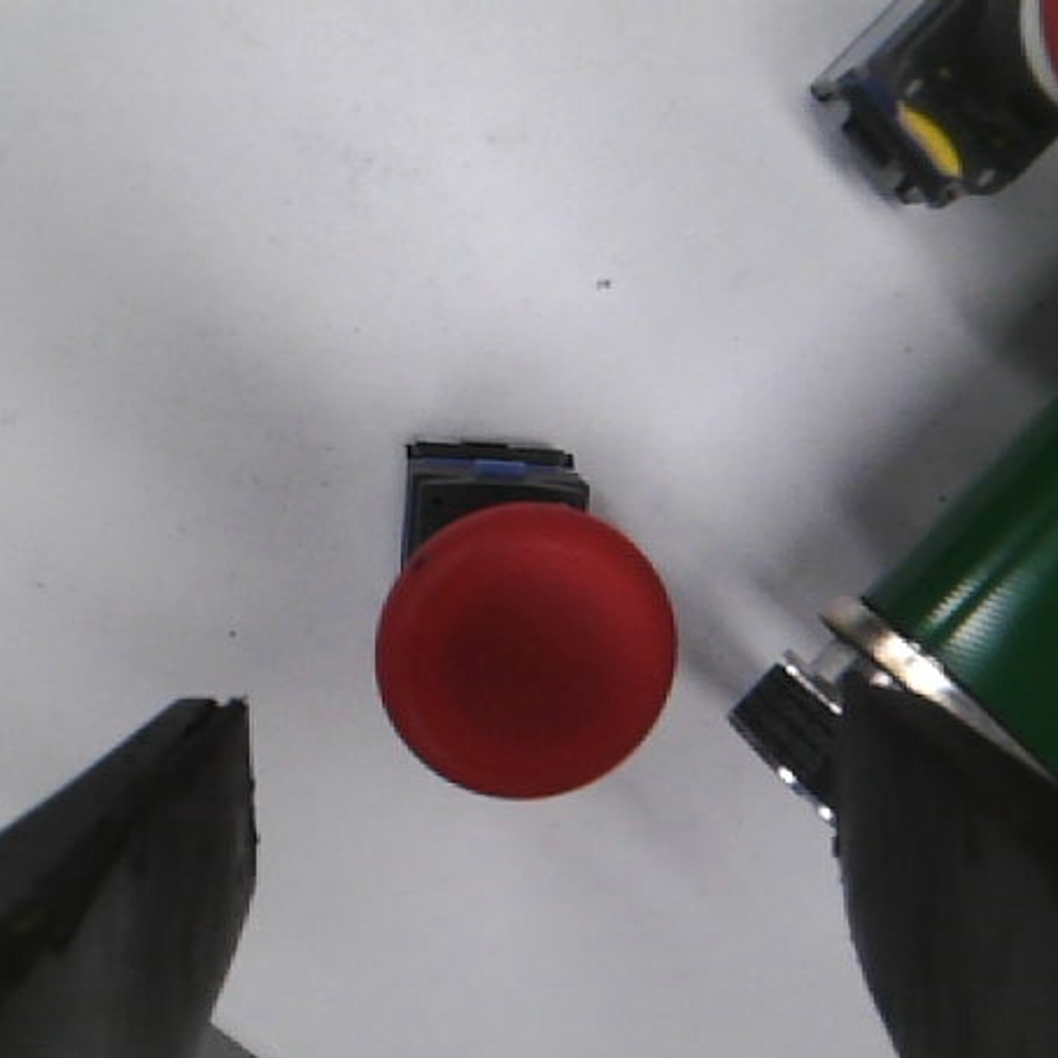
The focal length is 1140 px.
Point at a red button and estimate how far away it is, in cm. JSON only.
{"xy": [527, 623], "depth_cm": 14.4}
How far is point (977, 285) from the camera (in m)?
0.222
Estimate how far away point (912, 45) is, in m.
0.177
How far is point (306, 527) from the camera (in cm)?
21.2
